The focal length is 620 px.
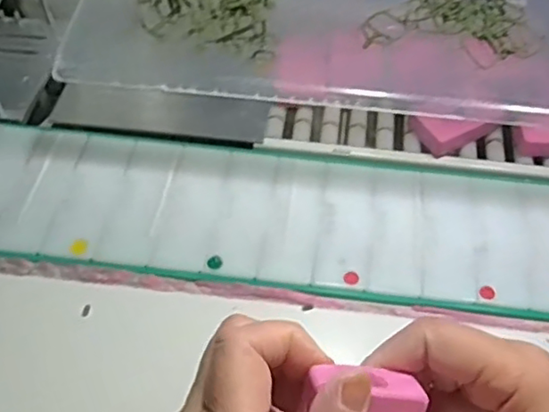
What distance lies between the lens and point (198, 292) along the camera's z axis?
16.99 inches

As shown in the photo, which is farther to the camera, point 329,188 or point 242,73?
point 329,188

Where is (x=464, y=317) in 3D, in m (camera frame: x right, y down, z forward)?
(0.133, 0.077, 0.415)

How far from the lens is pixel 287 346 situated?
225 millimetres

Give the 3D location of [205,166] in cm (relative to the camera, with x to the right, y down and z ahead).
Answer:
(-5.2, -3.0, 48.6)

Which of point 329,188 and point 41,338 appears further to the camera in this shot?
point 329,188

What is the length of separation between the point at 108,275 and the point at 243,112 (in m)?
0.18

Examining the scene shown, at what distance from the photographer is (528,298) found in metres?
0.41

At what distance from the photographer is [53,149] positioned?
0.50 m

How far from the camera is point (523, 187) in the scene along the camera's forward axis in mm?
468

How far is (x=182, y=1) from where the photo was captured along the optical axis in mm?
452

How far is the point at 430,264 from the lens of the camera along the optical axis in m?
0.43

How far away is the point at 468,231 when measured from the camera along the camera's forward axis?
1.459ft

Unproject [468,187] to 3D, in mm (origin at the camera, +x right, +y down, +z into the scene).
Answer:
(152, -14, 469)

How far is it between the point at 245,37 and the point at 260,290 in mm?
174

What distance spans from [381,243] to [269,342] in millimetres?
237

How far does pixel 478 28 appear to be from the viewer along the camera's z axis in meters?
0.43

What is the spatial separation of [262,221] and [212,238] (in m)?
0.04

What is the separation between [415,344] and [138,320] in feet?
0.77

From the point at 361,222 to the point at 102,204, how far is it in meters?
0.19
